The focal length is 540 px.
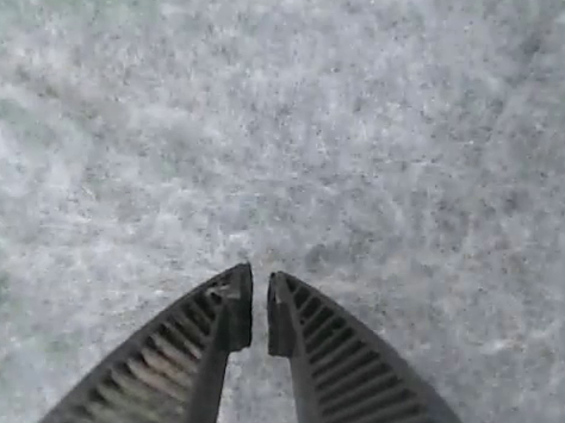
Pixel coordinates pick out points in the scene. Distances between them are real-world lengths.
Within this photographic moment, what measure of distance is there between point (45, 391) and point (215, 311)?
0.180ft

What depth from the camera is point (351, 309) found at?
138mm

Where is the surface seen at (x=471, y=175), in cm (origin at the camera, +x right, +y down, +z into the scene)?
(5.0, -0.9, 14.1)

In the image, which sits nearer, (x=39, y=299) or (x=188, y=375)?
(x=188, y=375)

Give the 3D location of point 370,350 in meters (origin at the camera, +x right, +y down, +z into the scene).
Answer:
(0.016, 0.026, 0.101)

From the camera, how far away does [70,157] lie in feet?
0.462

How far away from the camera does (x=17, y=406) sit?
5.35 inches

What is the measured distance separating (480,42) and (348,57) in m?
0.036

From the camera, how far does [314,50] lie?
0.474 ft

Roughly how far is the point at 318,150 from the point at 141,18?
0.059 metres

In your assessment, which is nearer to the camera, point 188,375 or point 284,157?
point 188,375

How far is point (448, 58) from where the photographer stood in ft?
0.471

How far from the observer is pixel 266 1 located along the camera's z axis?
0.145 m

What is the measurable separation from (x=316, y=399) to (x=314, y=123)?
7.6 cm

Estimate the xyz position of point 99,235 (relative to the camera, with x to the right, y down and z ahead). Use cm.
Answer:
(-4.7, 0.6, 13.9)

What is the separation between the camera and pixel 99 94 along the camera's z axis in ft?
0.467

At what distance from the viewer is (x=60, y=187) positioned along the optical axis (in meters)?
0.140

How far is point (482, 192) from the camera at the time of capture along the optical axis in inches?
5.52

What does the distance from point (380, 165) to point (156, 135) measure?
6.0 centimetres

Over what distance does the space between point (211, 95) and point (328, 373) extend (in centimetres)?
8.0
